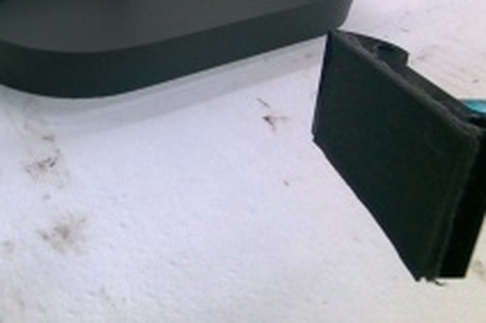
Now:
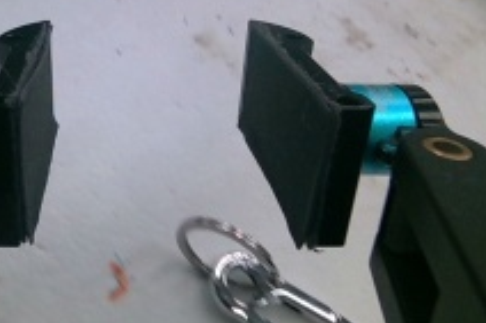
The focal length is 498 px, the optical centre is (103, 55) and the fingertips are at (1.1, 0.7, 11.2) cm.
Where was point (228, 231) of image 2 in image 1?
out of view
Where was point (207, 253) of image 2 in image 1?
out of view
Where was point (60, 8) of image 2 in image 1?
[224, 138]
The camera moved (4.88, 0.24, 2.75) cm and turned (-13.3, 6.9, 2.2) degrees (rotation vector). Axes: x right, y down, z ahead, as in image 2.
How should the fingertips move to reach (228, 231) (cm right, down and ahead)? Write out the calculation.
Same point in image 1: out of view, so can't triangulate
Depth ≈ 15.9 cm
Right of the camera = (x - centre x) * depth / focal length = (228 - 103) * 15.9 / 498 = 4.0 cm
Down from the camera = (y - centre y) * depth / focal length = (231 - 55) * 15.9 / 498 = 5.6 cm
Offset = (right, down, depth) - fingertips = (4.0, 5.6, 15.9) - (1.1, 0.7, 11.2) = (2.9, 4.9, 4.7) cm
Between the fingers? no
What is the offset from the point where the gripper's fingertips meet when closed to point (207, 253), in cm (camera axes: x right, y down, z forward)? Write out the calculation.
Same point in image 1: out of view, so can't triangulate
Depth ≈ 15.4 cm
Right of the camera = (x - centre x) * depth / focal length = (207 - 103) * 15.4 / 498 = 3.2 cm
Down from the camera = (y - centre y) * depth / focal length = (253 - 55) * 15.4 / 498 = 6.1 cm
Offset = (right, down, depth) - fingertips = (3.2, 6.1, 15.4) - (1.1, 0.7, 11.2) = (2.1, 5.4, 4.2) cm
Between the fingers? no
